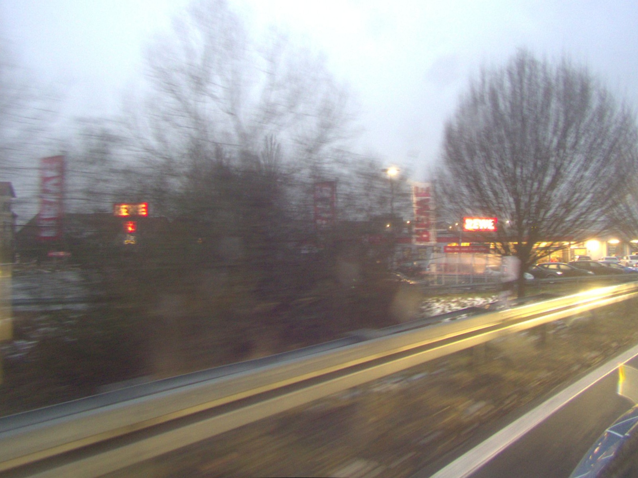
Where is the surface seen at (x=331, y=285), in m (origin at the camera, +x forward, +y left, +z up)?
(5.91, -0.19, -0.66)

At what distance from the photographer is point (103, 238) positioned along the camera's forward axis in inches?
164

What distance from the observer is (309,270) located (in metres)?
6.40

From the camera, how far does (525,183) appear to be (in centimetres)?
1227

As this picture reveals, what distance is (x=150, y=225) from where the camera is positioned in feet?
13.5

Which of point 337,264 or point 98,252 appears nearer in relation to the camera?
point 98,252

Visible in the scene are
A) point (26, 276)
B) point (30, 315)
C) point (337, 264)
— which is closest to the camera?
point (337, 264)

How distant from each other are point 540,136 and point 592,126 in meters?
2.70

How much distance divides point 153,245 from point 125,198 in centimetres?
57

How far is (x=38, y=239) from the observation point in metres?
6.13

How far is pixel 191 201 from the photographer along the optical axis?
13.1ft

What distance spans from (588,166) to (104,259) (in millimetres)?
11959

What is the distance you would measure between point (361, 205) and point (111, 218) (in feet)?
10.3

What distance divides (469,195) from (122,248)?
1127 cm

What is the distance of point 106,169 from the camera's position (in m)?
4.32

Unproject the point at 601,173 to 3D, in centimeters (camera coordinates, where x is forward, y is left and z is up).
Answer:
(1181, -812, 184)

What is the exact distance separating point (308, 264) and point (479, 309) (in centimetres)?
1629

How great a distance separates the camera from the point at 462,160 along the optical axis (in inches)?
479

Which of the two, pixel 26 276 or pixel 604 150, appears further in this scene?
pixel 604 150

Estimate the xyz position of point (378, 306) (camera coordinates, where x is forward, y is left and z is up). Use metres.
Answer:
(14.40, -2.11, -2.36)

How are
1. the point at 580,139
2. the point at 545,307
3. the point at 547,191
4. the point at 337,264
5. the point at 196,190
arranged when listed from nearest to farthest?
the point at 196,190 < the point at 337,264 < the point at 580,139 < the point at 547,191 < the point at 545,307

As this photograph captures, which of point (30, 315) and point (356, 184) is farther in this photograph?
point (30, 315)

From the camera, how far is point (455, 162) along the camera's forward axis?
1209 cm
